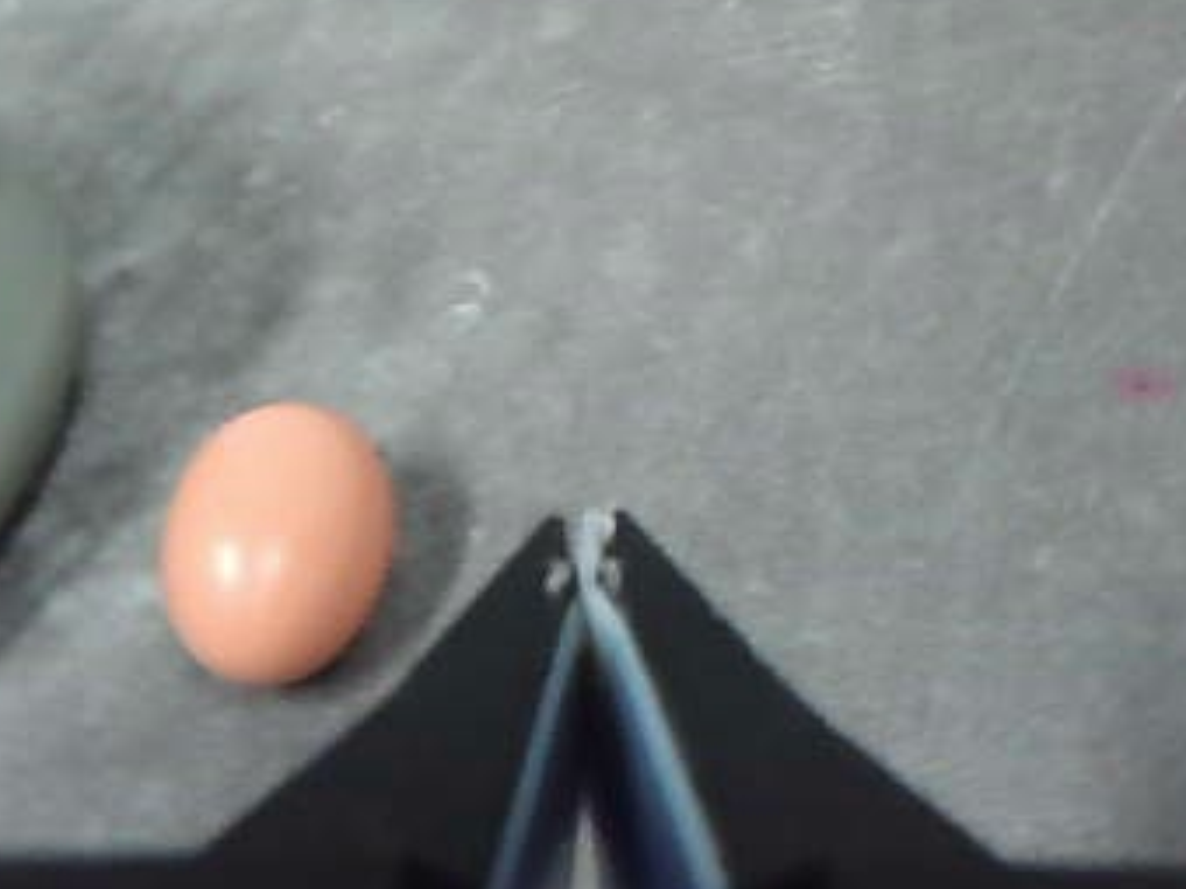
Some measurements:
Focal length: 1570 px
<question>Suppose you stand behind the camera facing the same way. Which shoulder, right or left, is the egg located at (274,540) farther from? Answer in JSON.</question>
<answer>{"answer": "right"}</answer>
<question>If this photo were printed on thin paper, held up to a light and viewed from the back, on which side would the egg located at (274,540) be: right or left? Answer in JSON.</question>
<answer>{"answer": "right"}</answer>
